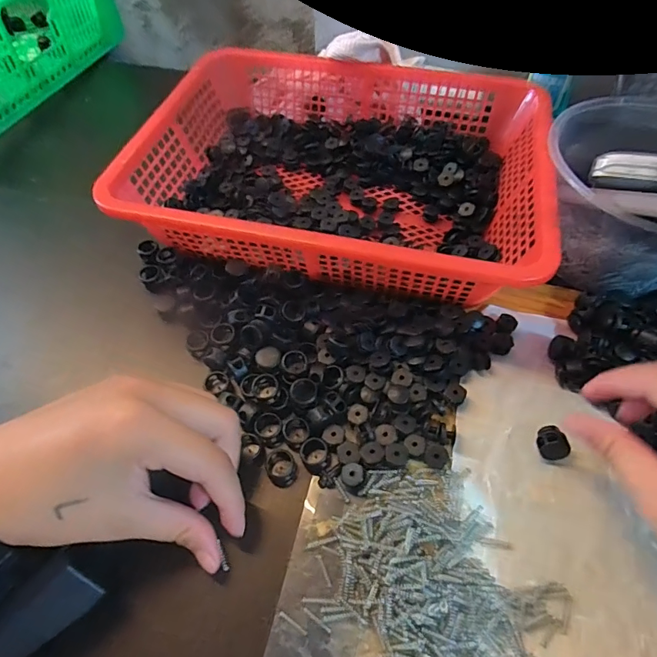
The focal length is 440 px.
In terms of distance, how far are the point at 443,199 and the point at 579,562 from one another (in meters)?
0.27

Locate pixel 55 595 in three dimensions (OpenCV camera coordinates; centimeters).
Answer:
(-12.2, 11.9, 19.6)

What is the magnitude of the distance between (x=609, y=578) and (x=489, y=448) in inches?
3.28

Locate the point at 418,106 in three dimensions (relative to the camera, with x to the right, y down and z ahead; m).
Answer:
(0.081, -0.199, 0.394)

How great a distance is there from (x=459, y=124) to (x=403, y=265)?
19.1 cm

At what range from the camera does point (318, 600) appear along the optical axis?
0.22 metres

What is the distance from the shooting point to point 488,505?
0.25m

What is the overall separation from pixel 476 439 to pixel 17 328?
1.091 ft

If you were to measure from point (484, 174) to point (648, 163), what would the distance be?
114 millimetres

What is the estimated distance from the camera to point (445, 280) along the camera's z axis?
286mm

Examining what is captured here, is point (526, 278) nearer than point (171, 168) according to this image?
Yes

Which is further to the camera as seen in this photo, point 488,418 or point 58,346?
point 58,346

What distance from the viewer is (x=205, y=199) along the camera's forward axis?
37.2 centimetres

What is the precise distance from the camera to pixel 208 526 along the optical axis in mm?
225

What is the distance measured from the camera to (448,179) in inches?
14.59

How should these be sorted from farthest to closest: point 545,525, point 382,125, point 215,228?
1. point 382,125
2. point 215,228
3. point 545,525

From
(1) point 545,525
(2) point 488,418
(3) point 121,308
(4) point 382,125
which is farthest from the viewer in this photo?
(4) point 382,125

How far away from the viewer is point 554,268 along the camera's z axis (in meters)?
0.25

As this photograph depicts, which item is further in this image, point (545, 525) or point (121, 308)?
point (121, 308)

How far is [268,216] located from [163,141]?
98mm

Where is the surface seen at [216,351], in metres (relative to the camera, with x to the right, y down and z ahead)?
(-0.074, 0.015, 0.290)

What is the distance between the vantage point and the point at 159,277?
33.4cm

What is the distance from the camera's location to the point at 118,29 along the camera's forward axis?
0.56 m
